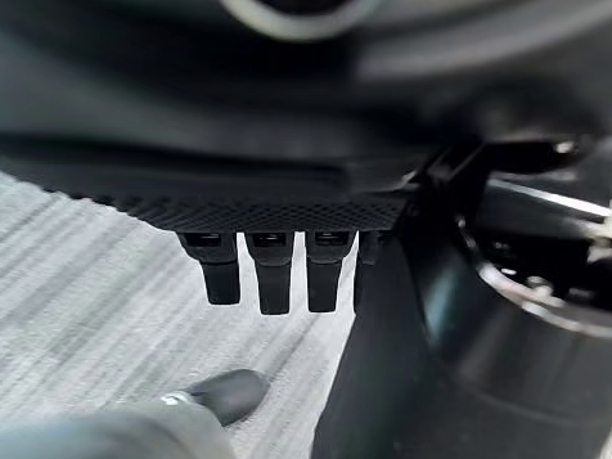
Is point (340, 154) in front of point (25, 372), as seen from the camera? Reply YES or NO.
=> YES
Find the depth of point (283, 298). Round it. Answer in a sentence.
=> From the viewpoint of this photo, point (283, 298) is 19 cm away.
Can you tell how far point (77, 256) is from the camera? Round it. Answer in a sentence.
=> In this image, the depth of point (77, 256) is roughly 55 cm.
